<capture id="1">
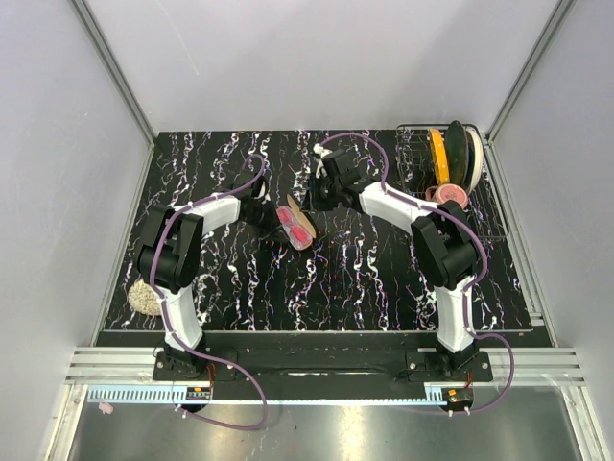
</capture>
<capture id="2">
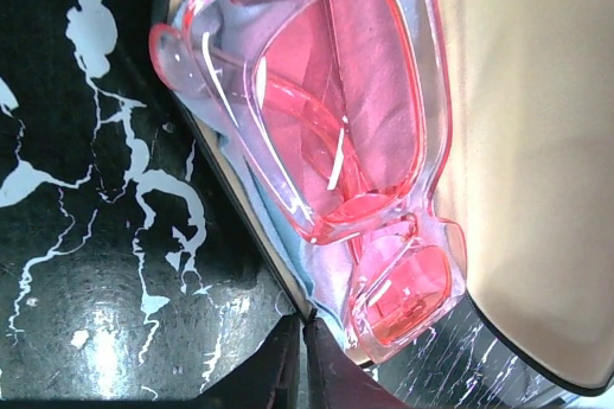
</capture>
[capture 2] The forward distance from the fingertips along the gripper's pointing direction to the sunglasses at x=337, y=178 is 9 millimeters.
